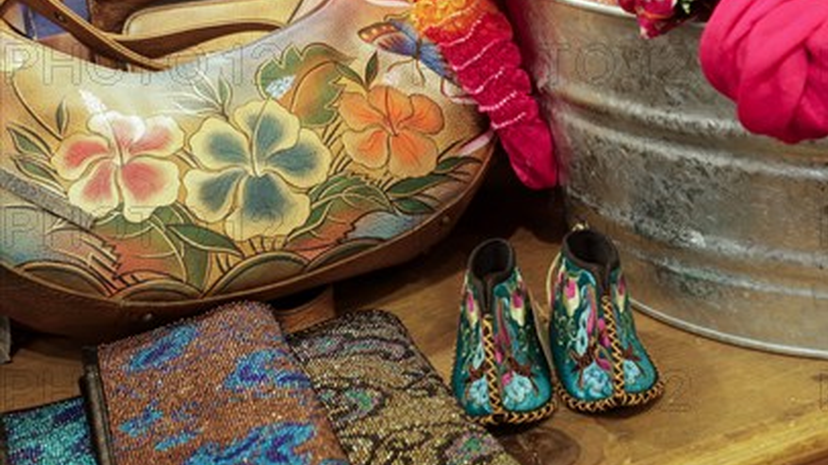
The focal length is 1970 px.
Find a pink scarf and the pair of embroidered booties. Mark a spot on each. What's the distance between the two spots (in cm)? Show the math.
Pink scarf: pixel (820, 43), depth ≈ 118.9 cm
Pair of embroidered booties: pixel (572, 341), depth ≈ 137.5 cm
Offset across the image ≈ 25.2 cm
Depth offset = 137.5 - 118.9 = 18.6 cm
Distance = √(offset across the image² + depth offset²) = √(25.2² + 18.6²) = 31.3 cm
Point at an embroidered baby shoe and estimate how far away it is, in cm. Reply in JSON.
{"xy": [596, 329], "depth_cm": 136.5}
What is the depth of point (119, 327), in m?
1.421
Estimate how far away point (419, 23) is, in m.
1.477
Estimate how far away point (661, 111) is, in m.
1.391
